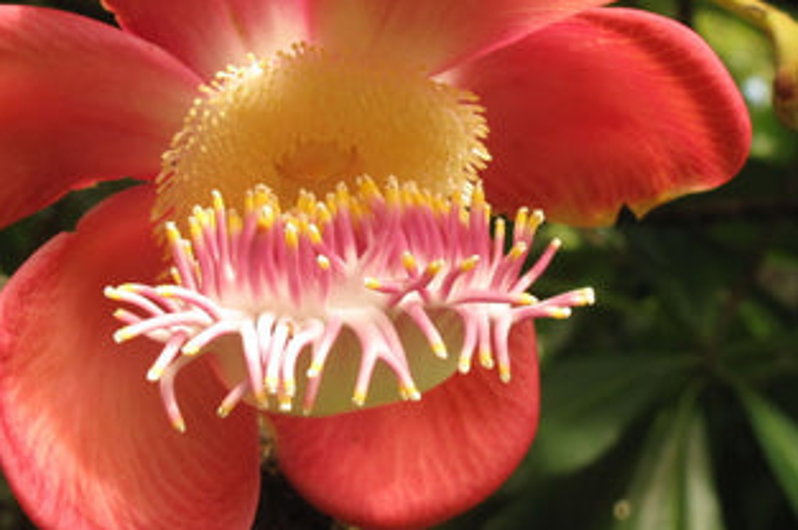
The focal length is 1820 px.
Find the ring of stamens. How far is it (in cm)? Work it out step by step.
Position in the image: (340, 296)
Edges: (116, 317), (590, 291)
Apparent size = sqrt((590 - 116)^2 + (317 - 291)^2) = 475 px
Real size ≈ 4.1 cm
Distance = focal length * real size / apparent size = 1820 * 4.1 / 475 = 15.7 cm
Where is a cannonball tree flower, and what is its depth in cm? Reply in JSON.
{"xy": [294, 156], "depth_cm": 17.5}
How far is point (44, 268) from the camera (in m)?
0.173
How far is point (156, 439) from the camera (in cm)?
17.5
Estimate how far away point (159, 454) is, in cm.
17.4
